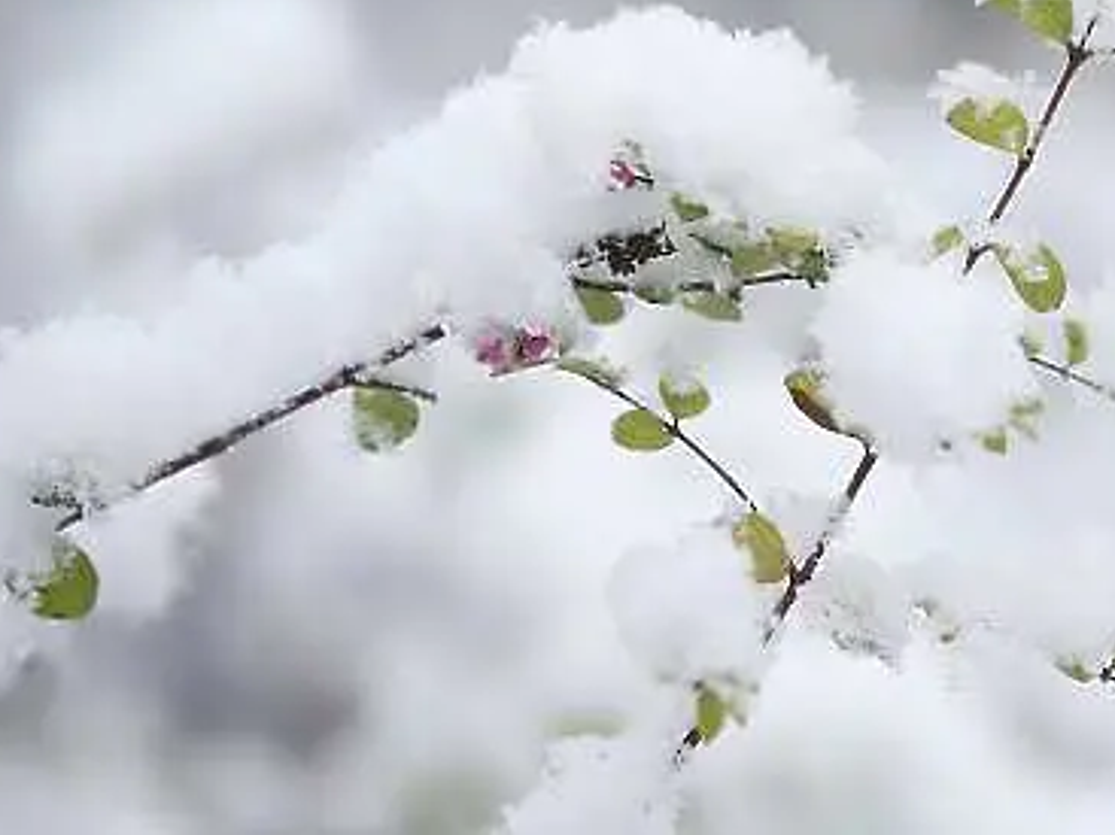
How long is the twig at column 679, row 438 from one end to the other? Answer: Roughly 0.047 m.
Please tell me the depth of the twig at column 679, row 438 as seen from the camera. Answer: Roughly 0.564 m.
